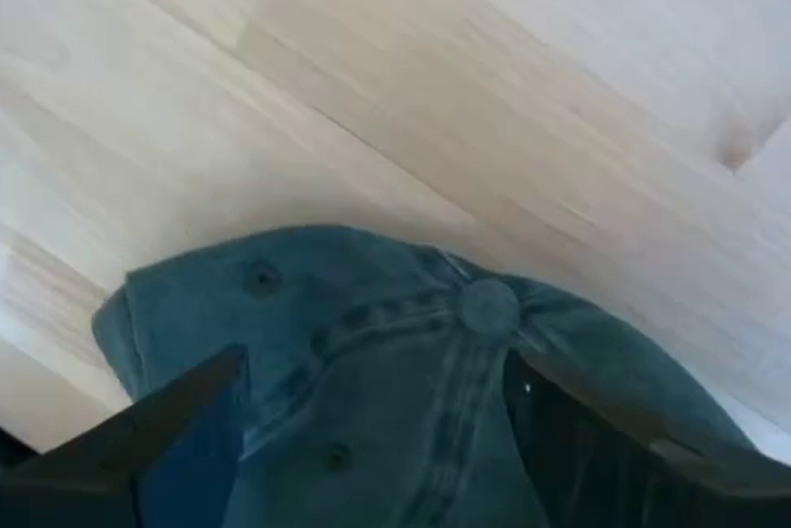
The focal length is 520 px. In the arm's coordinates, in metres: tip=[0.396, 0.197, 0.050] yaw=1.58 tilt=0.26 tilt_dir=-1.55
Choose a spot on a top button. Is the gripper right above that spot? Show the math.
Top button: at (488, 314)
Spot straight below the gripper: (411, 300)
Gap right in the picture ≈ 0.021 m
Gap up in the picture ≈ -0.002 m
Picture right, in the arm's axes = (cos(yaw), sin(yaw)) = (cos(1.58), sin(1.58)) = (-0.009, 1.000)
Picture up, in the arm's axes = (-sin(yaw), cos(yaw)) = (-1.000, -0.009)
Move = gap right · picture right + gap up · picture up = 0.021 · (-0.009, 1.000) + (-0.002) · (-1.000, -0.009) = (0.002, 0.021) m
Target = tip + move = (0.396, 0.197) + (0.002, 0.021) = (0.398, 0.218) m
Length of the move = √(0.002² + 0.021²) = 0.021 m
Lined up (within 0.02 m)? 0.021 ≥ 0.02, so no
